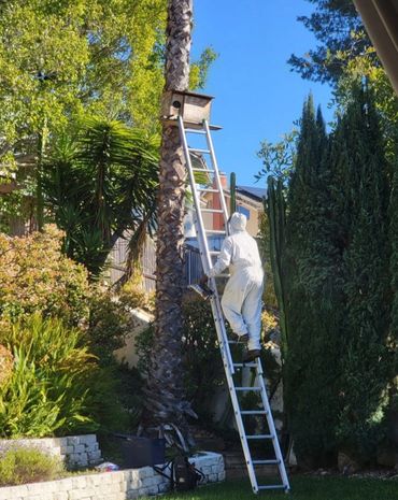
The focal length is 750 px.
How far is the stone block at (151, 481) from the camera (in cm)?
878.9
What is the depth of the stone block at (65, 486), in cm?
778.1
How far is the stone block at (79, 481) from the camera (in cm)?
792.6
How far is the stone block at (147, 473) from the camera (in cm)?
880.5
